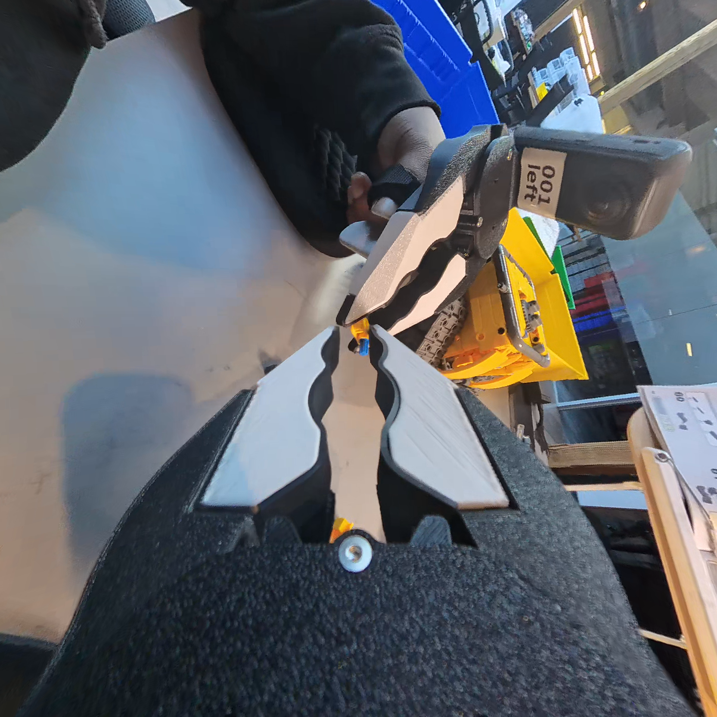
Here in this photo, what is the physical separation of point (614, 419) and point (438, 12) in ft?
16.136

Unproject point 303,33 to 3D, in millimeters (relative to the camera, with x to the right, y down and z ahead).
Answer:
(-36, -213, 197)

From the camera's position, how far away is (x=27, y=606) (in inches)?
4.08

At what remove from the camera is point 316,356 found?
11.0 centimetres

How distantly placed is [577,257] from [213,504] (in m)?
6.165

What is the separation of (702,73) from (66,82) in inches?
275.21

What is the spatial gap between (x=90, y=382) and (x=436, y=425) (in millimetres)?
146

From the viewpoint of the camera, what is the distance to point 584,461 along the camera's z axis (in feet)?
7.113

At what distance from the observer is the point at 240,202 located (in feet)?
0.694

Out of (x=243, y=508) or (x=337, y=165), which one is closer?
(x=243, y=508)

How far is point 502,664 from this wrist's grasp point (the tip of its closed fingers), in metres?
0.127

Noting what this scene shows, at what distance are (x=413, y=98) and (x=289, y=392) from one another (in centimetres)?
22.5

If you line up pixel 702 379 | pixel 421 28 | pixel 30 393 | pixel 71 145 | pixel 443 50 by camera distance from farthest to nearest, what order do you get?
pixel 702 379, pixel 443 50, pixel 421 28, pixel 71 145, pixel 30 393

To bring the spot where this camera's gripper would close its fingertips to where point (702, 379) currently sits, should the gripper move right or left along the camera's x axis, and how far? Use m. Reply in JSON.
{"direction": "right", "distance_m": 3.519}

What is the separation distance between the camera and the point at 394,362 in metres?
0.107

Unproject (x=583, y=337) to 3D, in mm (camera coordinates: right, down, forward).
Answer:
(3144, -300, 4196)

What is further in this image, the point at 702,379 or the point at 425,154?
the point at 702,379

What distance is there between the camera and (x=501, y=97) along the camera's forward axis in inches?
132.30

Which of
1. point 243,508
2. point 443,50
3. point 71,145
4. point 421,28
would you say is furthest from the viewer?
point 443,50

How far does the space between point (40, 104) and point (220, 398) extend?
0.458ft

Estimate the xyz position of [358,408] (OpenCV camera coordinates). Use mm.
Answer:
(0, 41, 245)

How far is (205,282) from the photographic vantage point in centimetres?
17.9

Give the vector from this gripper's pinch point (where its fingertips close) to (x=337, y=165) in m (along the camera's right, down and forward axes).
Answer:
(-0.019, -0.163, 0.125)

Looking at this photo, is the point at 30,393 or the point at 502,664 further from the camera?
the point at 30,393

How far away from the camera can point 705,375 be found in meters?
3.072

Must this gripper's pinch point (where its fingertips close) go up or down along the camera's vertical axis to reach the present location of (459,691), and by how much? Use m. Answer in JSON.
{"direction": "down", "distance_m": 0.057}

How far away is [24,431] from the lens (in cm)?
11.3
